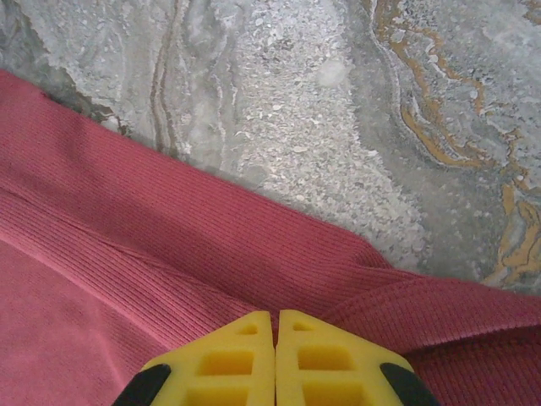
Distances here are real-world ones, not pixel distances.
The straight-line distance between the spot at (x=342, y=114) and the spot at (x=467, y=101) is 0.04 m.
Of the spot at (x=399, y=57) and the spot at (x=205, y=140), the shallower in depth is the spot at (x=399, y=57).
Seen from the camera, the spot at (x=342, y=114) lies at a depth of 0.13 m.
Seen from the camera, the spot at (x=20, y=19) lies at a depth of 0.23 m.
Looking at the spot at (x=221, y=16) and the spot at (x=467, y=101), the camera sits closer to the spot at (x=467, y=101).
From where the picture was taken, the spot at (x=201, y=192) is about 0.15 m away.
